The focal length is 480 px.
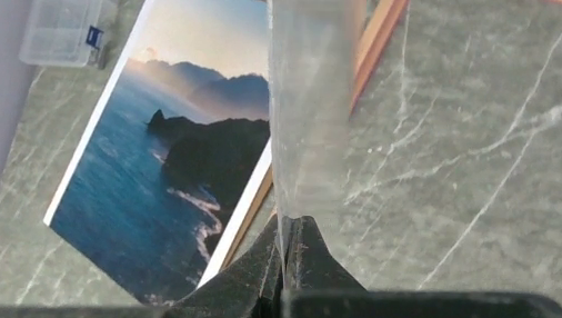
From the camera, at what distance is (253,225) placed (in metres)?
0.546

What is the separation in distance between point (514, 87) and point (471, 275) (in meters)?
0.180

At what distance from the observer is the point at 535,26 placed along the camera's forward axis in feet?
1.445

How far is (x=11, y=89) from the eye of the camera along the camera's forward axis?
78.1cm

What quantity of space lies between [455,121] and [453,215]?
0.091 metres

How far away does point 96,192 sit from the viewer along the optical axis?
668 mm

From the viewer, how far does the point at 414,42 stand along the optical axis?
49.5 centimetres

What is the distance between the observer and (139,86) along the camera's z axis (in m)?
0.664

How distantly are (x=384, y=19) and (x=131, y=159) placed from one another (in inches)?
14.51

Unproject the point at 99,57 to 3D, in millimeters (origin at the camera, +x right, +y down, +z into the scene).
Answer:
(-256, -144, 701)

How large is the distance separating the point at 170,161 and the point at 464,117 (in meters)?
0.356

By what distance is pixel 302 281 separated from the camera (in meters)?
0.089

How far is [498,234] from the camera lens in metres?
0.426

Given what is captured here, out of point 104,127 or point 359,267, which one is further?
point 104,127

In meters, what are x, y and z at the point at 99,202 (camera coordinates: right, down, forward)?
(-0.242, 0.059, 0.661)

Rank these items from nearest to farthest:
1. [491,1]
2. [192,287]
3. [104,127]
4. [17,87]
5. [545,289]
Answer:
[545,289] < [491,1] < [192,287] < [104,127] < [17,87]

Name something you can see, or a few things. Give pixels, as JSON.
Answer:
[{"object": "clear pane", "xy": [310, 59]}]

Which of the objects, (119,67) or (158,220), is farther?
(119,67)
